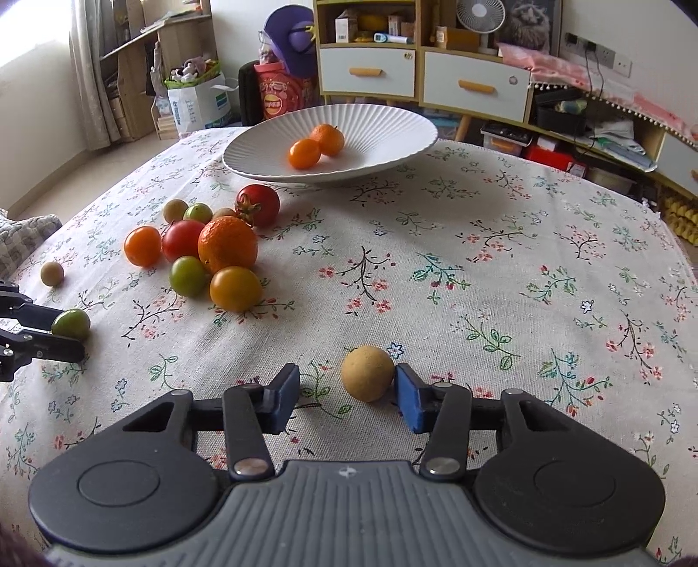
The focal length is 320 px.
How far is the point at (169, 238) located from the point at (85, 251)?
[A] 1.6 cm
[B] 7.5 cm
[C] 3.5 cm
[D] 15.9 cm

[D] 15.9 cm

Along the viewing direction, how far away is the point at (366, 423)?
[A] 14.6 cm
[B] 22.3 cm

[A] 14.6 cm

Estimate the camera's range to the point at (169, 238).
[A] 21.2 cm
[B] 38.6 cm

[A] 21.2 cm

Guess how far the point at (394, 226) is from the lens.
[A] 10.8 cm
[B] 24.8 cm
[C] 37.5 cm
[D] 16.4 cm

[B] 24.8 cm

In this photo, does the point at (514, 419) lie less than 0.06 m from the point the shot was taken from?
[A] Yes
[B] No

[B] No

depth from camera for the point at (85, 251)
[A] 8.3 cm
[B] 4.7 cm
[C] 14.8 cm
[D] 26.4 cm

[D] 26.4 cm

